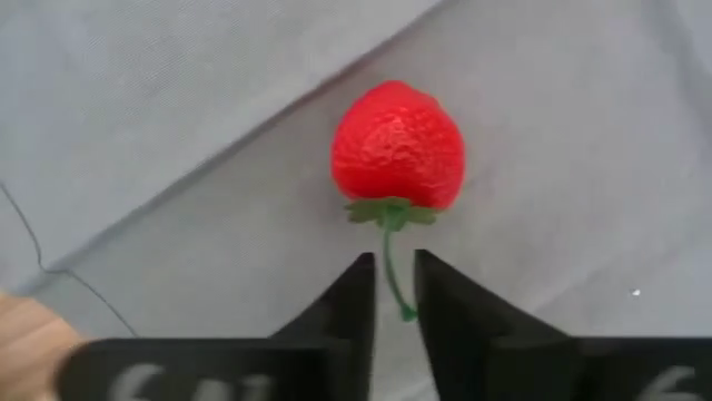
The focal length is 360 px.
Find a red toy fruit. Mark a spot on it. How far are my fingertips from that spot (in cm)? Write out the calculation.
Where the fingertips would meet: at (393, 267), depth ≈ 11.0 cm
Red toy fruit: at (398, 146), depth ≈ 9.0 cm
Ahead = object depth - fingertip depth = 9.0 - 11.0 = -2.0 cm
Right of the fingertips ≈ 0.0 cm
Down from the fingertips ≈ -3.4 cm
Straight-line distance = √(ahead² + right² + down²) = √((-2.0)² + 0.0² + (-3.4)²) = 3.9 cm
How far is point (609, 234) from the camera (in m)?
0.136
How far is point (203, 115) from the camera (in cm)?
11.8
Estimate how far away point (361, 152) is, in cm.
9.2
